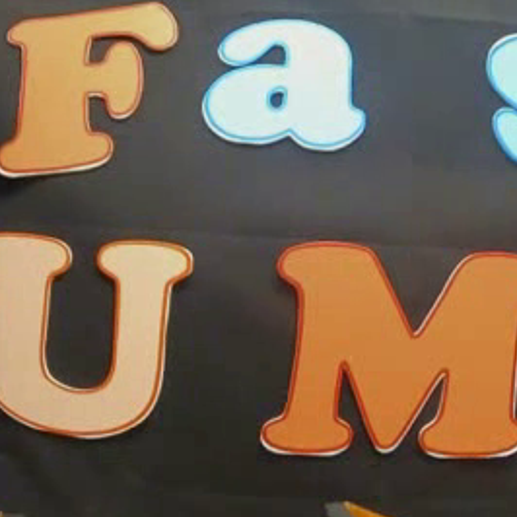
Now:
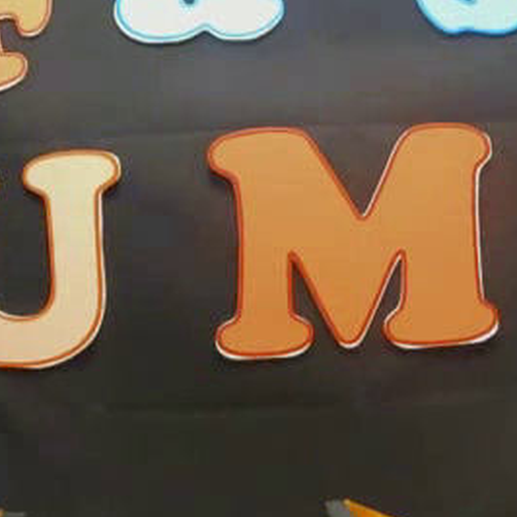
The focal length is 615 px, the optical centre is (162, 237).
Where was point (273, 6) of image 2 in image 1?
[355, 119]
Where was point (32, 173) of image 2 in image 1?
[106, 257]
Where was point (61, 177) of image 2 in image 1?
[134, 265]
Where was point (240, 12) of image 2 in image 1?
[323, 122]
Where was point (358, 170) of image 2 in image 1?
[416, 290]
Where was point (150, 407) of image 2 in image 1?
[187, 486]
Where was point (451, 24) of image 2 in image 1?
out of view
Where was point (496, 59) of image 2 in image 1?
out of view
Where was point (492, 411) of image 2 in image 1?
out of view
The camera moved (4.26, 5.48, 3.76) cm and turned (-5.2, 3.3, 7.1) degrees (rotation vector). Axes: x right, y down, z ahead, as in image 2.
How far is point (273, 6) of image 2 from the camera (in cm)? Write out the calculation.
In image 1: (355, 119)
Lens distortion: too large to triangulate
Estimated depth ≈ 69.3 cm
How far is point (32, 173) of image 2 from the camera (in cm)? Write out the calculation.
In image 1: (106, 257)
Lens distortion: too large to triangulate
Estimated depth ≈ 73.0 cm
